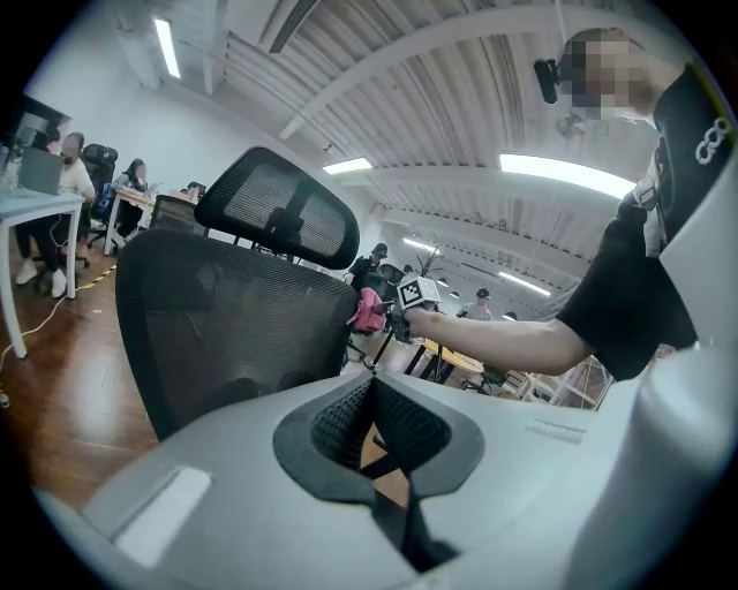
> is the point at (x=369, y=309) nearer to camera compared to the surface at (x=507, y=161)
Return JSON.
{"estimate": true}
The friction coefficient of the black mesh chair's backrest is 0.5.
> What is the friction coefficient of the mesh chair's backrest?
0.5
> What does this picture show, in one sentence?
It shows a wide-angle gripper view of an office, with a black mesh chair in front and a person in black reaching in from the right.
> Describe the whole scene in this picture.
A fisheye view shows a bright, open office with a wooden floor and long ceiling lights, with a black mesh chair standing in front of the dark gripper jaws. On the right, a person in a black short-sleeved top reaches out an arm towards a cube with a black-and-white marker. Other people are in the background, some sitting at desks on the left.
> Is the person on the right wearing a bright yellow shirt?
No, it's black.
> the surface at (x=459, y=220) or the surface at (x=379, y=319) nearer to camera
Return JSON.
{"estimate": "surface at (x=379, y=319)"}
